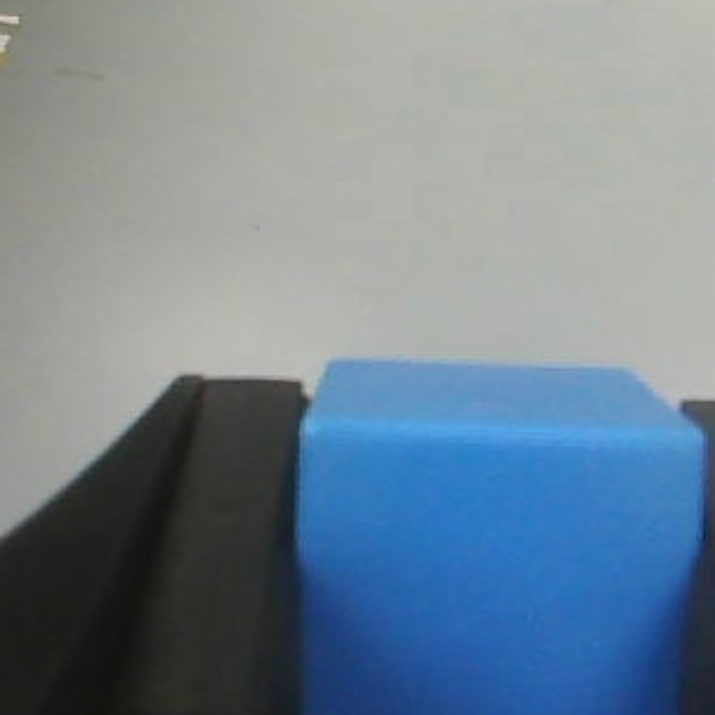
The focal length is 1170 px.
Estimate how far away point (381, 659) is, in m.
0.095
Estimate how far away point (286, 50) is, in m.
1.231
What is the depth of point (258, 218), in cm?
120.6
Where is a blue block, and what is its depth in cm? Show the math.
Pixel: (499, 586)
Endpoints: (303, 593), (687, 601)
Size in the image = √((687 − 303)² + (601 − 593)²) = 384 px
Real size ≈ 3.1 cm
Depth = focal length × real size / size in the image = 1170 × 3.1 / 384 = 9.4 cm
